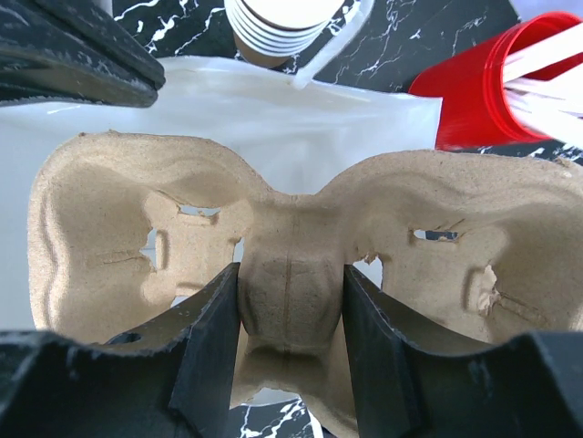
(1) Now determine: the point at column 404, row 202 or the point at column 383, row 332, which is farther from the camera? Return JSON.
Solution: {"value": "point at column 404, row 202"}
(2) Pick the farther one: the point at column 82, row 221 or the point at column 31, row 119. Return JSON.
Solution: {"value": "point at column 31, row 119"}
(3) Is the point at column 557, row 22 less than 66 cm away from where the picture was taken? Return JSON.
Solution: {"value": true}
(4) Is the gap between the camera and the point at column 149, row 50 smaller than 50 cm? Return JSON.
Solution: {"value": true}
